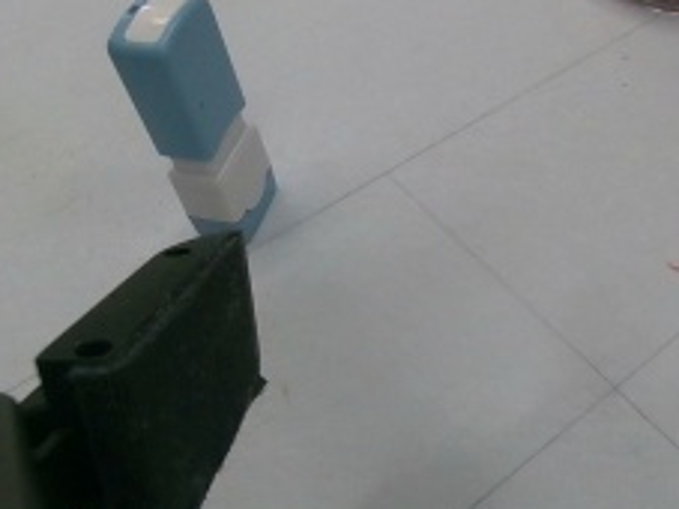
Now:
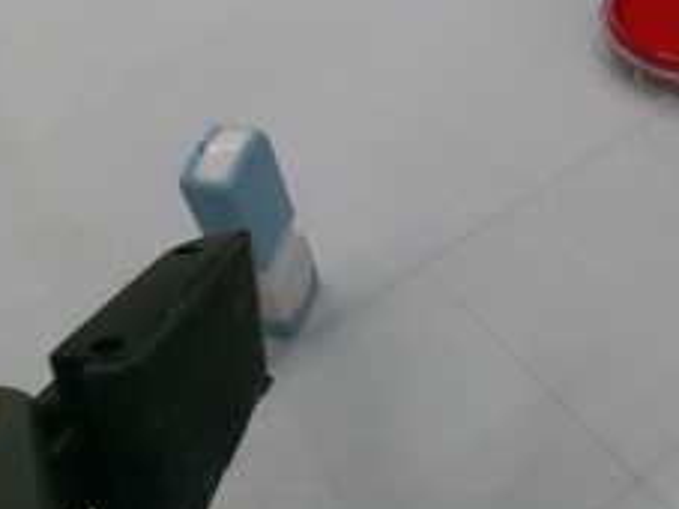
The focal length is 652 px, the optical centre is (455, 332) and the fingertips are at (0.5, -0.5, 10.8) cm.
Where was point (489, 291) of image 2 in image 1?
[458, 199]
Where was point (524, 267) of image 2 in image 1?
[497, 175]
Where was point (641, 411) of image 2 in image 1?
[619, 319]
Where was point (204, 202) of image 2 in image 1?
[136, 69]
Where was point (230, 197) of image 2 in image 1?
[165, 64]
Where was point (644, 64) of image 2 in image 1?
out of view
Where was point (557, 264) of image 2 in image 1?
[532, 172]
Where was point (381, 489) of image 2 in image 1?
[336, 397]
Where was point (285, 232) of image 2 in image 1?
[235, 122]
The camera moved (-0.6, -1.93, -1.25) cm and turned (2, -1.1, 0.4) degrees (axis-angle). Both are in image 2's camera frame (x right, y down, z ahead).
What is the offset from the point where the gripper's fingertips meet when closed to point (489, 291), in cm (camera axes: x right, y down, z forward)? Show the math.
In image 1: (458, 199)
Lens distortion: small
Corrected for the turn = (458, 199) rotated by (-2, 1.1, -0.4) degrees = (470, 222)
Disparity in y = 222 - 291 = -69 px
Pixels from centre = 222 - 332 = -110 px
Depth = (focal length * move down - pixels from centre * move ahead) / disparity = (652 * (-1.93) - (-110) * (-1.25)) / (-69) = (-1258.36 - 137.5) / (-69) = -1395.86 / (-69) = 20.2 cm
Right of the camera = (x - centre x) * depth / focal length = (489 - 455) * 20.2 / 652 = 1.1 cm
Down from the camera = (y - centre y) * depth / focal length = (291 - 332) * 20.2 / 652 = -1.3 cm
From the fingertips = (right, down, depth) - fingertips = (1.1, -1.3, 20.2) - (0.5, -0.5, 10.8) = (0.6, -0.8, 9.4) cm
Between the fingers? no
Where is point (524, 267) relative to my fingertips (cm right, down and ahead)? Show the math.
In image 1: (497, 175)
Lens distortion: small
Corrected for the turn = (497, 175) rotated by (-2, 1.1, -0.4) degrees = (508, 198)
Disparity in y = 198 - 267 = -69 px
Pixels from centre = 198 - 332 = -134 px
Depth = (focal length * move down - pixels from centre * move ahead) / disparity = (652 * (-1.93) - (-134) * (-1.25)) / (-69) = (-1258.36 - 167.5) / (-69) = -1425.86 / (-69) = 20.7 cm
Right of the camera = (x - centre x) * depth / focal length = (524 - 455) * 20.7 / 652 = 2.2 cm
Down from the camera = (y - centre y) * depth / focal length = (267 - 332) * 20.7 / 652 = -2.1 cm
From the fingertips = (right, down, depth) - fingertips = (2.2, -2.1, 20.7) - (0.5, -0.5, 10.8) = (1.7, -1.6, 9.9) cm
Between the fingers? no
